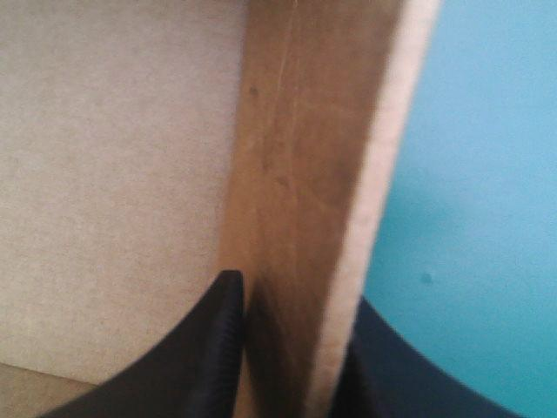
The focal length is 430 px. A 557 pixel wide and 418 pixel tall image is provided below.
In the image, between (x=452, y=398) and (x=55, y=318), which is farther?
(x=55, y=318)

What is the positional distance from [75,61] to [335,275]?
0.475ft

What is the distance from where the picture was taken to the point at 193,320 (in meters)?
0.090

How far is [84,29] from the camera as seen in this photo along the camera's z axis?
0.164 m

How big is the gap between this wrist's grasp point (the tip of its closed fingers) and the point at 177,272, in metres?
0.070

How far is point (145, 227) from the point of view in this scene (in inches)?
6.94

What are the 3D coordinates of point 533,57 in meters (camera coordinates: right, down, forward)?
(0.089, -0.046, 0.152)

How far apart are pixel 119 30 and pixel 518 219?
0.541 ft

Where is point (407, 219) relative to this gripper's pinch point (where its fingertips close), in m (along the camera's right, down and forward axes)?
(0.049, -0.020, 0.046)

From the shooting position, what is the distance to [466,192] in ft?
0.536

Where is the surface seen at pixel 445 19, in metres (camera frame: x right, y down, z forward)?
(0.059, -0.060, 0.154)

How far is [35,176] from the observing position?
0.179 metres

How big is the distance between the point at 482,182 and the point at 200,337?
12.4 centimetres

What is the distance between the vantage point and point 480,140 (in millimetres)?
159

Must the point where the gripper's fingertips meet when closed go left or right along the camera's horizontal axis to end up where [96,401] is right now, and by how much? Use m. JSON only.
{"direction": "left", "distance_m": 0.027}

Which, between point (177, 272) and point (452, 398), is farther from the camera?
point (177, 272)

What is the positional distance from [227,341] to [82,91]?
0.124 meters

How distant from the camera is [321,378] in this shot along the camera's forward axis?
78mm

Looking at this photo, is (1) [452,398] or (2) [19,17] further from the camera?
(2) [19,17]

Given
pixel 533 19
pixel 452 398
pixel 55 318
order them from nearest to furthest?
1. pixel 452 398
2. pixel 533 19
3. pixel 55 318

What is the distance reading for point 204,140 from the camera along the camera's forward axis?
16.6 centimetres

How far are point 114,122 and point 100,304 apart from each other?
3.08 inches

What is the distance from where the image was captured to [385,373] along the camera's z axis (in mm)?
72

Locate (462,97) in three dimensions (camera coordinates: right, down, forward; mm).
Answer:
(67, -33, 157)

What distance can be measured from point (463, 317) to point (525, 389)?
3.9 centimetres

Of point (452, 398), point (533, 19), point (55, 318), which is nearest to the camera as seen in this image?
point (452, 398)

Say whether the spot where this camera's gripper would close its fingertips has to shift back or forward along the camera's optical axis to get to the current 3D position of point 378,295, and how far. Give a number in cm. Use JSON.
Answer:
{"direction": "forward", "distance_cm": 5.3}
